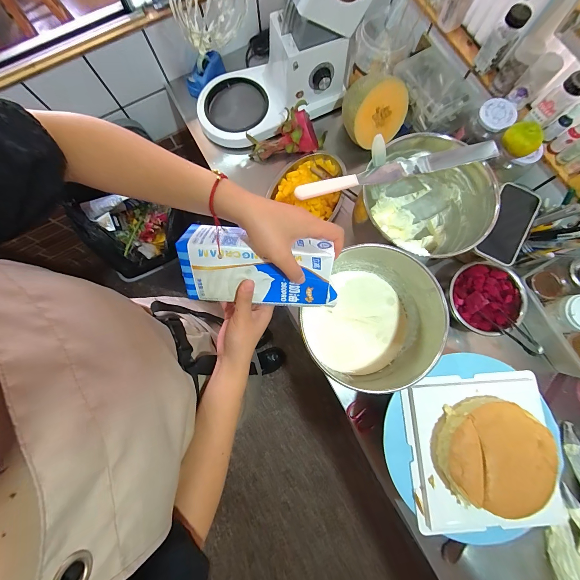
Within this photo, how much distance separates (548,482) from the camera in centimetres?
40.2

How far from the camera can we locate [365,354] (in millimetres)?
557

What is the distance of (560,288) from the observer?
588 mm

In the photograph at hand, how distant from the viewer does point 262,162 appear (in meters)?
0.738

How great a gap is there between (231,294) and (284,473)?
1.256 metres

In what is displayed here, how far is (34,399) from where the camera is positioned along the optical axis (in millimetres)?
163

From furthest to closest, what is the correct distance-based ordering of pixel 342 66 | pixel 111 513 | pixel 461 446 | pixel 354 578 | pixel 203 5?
1. pixel 354 578
2. pixel 342 66
3. pixel 203 5
4. pixel 461 446
5. pixel 111 513

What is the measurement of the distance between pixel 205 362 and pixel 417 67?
82.8 cm

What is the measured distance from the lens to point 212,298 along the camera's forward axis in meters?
0.391

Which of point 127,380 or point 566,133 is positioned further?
point 566,133

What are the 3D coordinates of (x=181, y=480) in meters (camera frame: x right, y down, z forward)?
(-0.129, 0.228, 0.330)

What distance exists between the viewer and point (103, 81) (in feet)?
2.313

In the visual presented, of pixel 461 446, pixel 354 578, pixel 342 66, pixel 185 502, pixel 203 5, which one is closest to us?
pixel 185 502

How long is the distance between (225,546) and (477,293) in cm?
151.1

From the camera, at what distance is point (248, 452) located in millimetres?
1318

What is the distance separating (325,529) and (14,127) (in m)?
1.628

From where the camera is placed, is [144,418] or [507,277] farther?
[507,277]

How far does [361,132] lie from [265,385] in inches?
44.68

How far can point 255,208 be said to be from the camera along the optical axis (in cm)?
29.4

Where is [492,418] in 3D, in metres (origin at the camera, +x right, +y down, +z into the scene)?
(0.310, 0.197, 0.423)

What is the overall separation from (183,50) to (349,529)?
188.2 cm

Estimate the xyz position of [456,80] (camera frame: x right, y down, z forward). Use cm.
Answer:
(39.5, -49.5, 65.5)

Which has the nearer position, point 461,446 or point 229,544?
point 461,446
